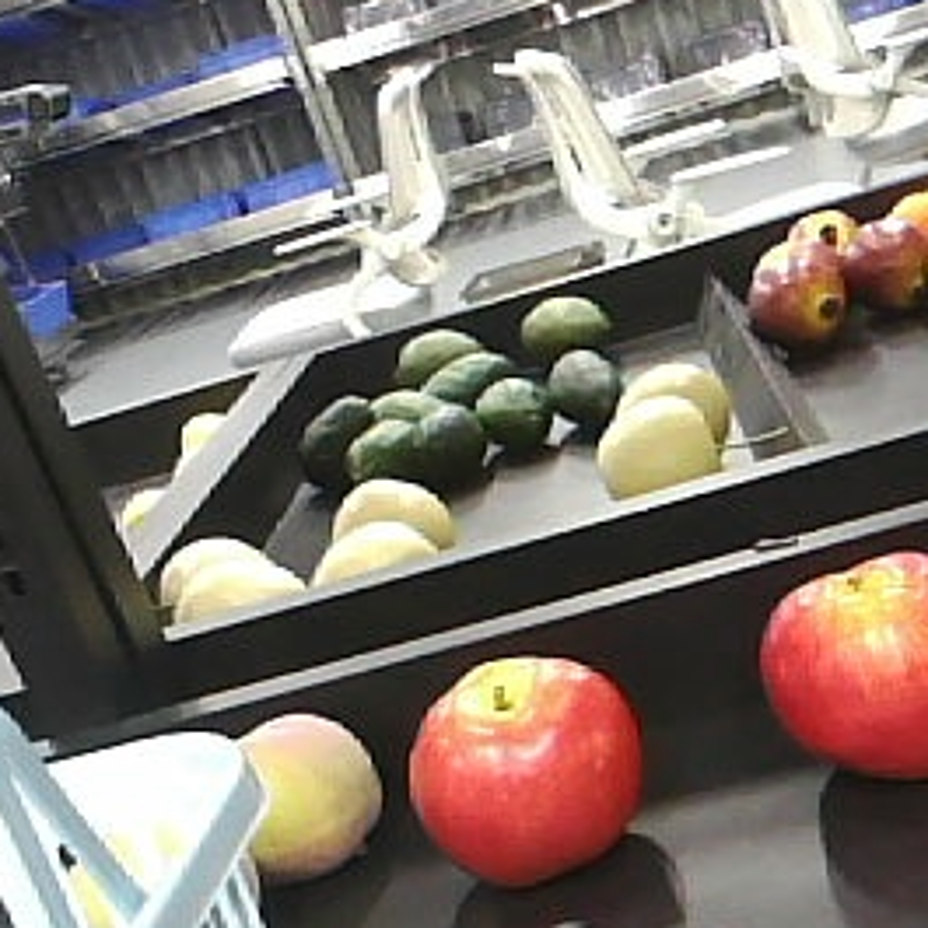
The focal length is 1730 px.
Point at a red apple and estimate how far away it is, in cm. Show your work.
Position in the image: (877, 660)
Opposite edges: (850, 570), (922, 775)
Span in pixels = √((922 − 850)² + (775 − 570)²) = 217 px
Actual span ≈ 8.9 cm
Distance from the camera = focal length × actual span / span in pixels = 1730 × 8.9 / 217 = 71.0 cm
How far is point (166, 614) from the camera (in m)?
1.028
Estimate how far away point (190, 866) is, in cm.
48.6
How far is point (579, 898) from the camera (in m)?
0.714
